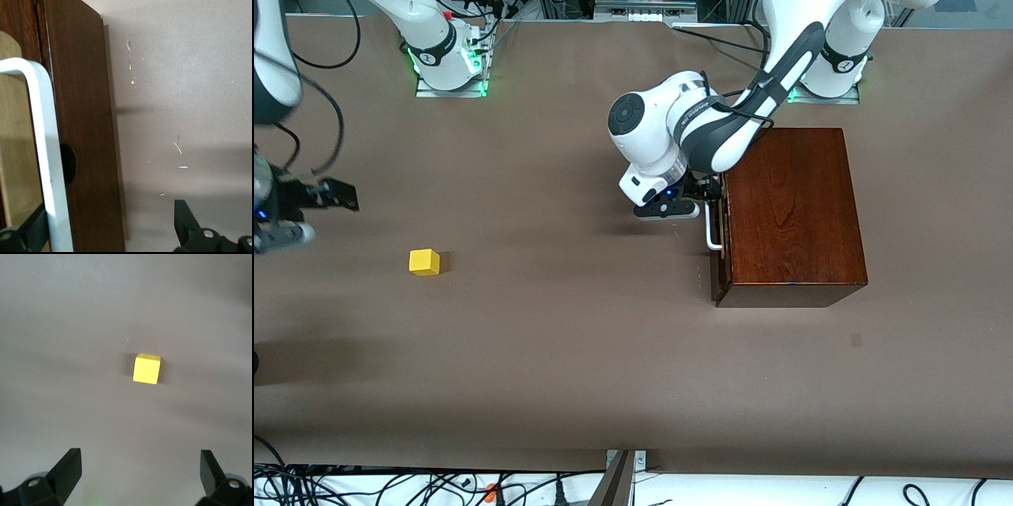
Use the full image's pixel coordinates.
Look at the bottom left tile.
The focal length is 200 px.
To bring the jaws onto the block at pixel <147, 369> vertically in the wrist view, the gripper should travel 5.4 cm up.
Along the gripper's pointing direction, the block at pixel <147, 369> lies ahead of the fingertips by 25.3 cm.
